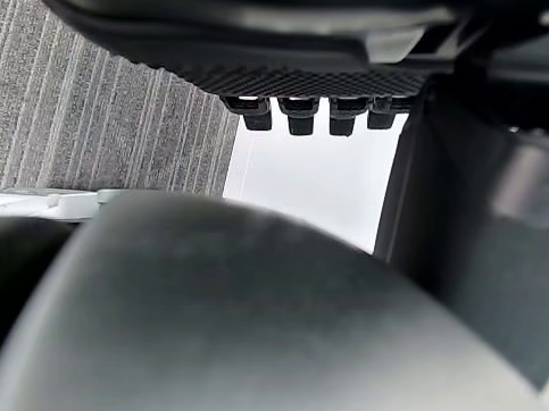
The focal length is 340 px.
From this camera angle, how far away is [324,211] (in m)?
0.402

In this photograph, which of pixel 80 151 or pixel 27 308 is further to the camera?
pixel 80 151

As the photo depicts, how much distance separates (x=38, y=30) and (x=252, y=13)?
68.9 cm

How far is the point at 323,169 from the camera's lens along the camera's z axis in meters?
0.423

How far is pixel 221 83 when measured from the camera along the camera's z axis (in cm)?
7.4

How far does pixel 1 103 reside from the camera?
22.22 inches

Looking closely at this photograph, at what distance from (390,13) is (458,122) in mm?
19

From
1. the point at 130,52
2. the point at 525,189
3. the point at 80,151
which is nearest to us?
the point at 525,189

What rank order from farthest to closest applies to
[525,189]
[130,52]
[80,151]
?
[80,151], [130,52], [525,189]

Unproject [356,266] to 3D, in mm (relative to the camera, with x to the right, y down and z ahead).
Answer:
(16, 11, 63)

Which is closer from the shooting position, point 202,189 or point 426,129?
point 426,129

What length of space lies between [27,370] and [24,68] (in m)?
0.675

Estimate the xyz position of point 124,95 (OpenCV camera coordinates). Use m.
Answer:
(-0.263, -0.197, 0.635)

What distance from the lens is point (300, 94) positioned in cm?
8.0

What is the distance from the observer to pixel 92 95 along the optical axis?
0.615m

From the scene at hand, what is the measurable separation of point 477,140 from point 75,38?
71.3 cm

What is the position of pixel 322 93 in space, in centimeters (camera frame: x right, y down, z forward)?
(1.1, -2.7, 7.8)

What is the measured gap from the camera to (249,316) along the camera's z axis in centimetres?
5.4

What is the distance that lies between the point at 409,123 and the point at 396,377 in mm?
42

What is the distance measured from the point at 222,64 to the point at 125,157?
0.637m

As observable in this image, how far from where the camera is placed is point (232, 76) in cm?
7.0

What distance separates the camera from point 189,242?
0.066m

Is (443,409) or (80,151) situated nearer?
(443,409)
